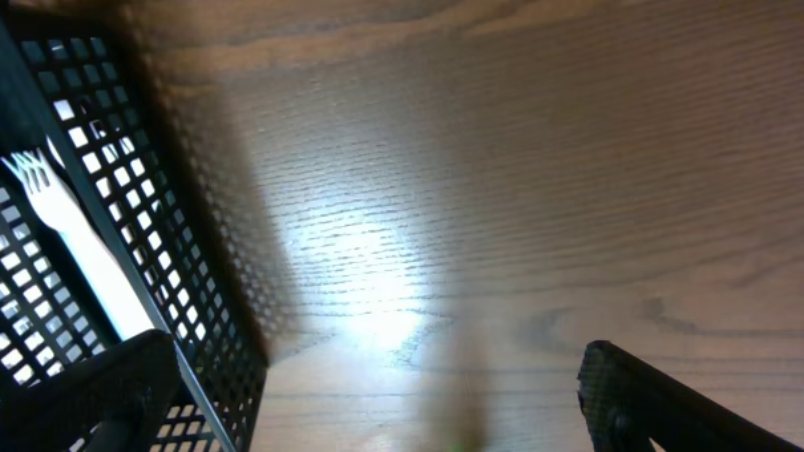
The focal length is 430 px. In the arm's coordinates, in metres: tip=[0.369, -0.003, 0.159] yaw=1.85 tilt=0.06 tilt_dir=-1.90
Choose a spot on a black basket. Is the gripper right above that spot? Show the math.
Black basket: at (76, 97)
Spot straight below the gripper: (391, 157)
Error right in the image ≈ -0.141 m
Error up in the image ≈ 0.041 m
Image right, in the arm's axes = (cos(yaw), sin(yaw)) = (cos(1.85), sin(1.85)) = (-0.276, 0.961)
Image up, in the arm's axes = (-sin(yaw), cos(yaw)) = (-0.961, -0.276)
Move = error right · image right + error up · image up = -0.141 · (-0.276, 0.961) + 0.041 · (-0.961, -0.276) = (0.000, -0.147) m
Target = tip + move = (0.369, -0.003) + (0.000, -0.147) = (0.369, -0.150) m
Distance to move = √(0.000² + (-0.147)²) = 0.147 m
Lined up (within 0.02 m)? 0.147 ≥ 0.02, so no
